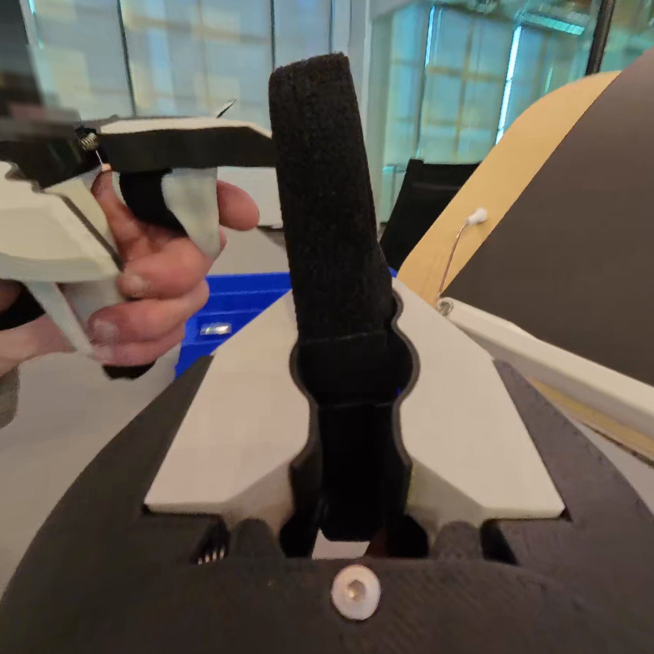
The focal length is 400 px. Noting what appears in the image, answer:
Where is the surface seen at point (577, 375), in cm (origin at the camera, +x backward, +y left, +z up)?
(-16.2, -10.7, -2.0)

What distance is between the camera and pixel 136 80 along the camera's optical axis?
420.6 cm

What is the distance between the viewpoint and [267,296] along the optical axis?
56.6 cm

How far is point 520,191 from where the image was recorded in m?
0.263

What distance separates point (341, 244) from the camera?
3.69 inches

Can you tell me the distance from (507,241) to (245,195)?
163mm

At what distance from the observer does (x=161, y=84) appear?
429.7 cm

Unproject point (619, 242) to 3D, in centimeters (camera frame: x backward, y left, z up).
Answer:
(-19.9, -15.5, 4.5)

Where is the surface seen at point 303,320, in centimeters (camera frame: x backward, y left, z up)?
(-9.7, 0.5, 0.2)

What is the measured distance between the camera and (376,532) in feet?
0.335

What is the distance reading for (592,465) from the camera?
6.7cm

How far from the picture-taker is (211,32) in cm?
427.6

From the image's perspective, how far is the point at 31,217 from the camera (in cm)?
10.1
